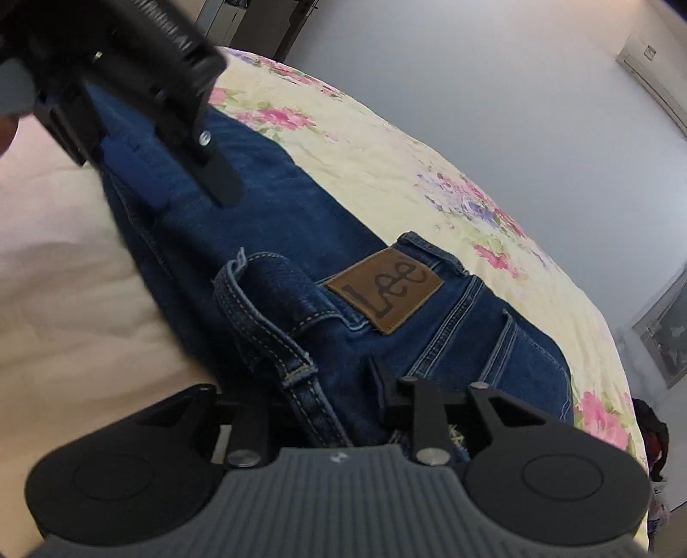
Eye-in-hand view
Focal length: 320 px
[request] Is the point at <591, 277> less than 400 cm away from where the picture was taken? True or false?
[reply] True
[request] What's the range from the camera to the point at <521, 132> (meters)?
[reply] Around 1.623 m
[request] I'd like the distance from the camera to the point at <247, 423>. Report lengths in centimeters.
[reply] Around 7.1 cm
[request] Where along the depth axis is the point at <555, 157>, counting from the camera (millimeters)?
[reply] Around 1567 mm
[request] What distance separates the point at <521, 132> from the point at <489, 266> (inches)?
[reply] Around 70.0 in
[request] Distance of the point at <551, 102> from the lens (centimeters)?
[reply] Around 143.9 cm
